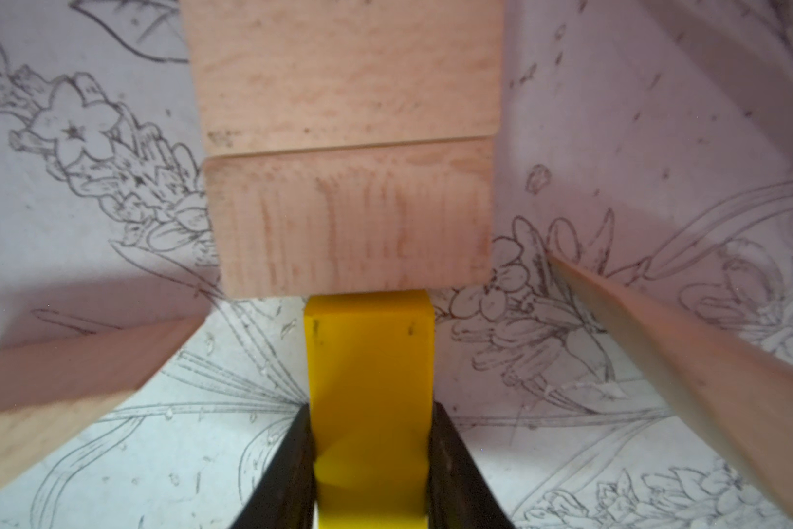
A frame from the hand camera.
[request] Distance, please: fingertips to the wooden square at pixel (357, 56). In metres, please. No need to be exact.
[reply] 0.09 meters
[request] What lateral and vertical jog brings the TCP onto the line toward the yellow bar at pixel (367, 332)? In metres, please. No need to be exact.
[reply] left: 0.00 meters; up: 0.04 meters
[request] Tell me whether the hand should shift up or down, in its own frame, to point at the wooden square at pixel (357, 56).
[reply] up
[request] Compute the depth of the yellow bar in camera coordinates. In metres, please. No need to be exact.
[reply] 0.07 meters
